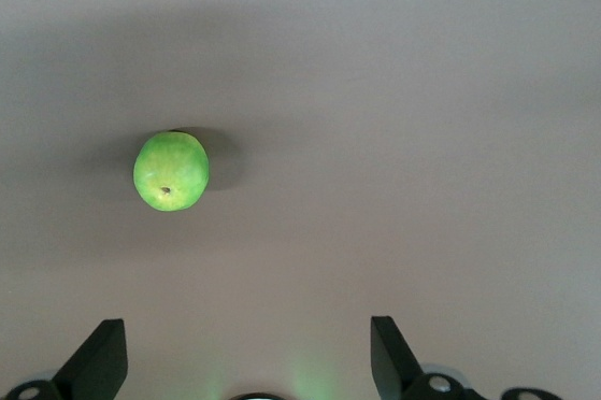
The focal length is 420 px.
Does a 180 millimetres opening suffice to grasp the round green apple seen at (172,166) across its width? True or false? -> True.
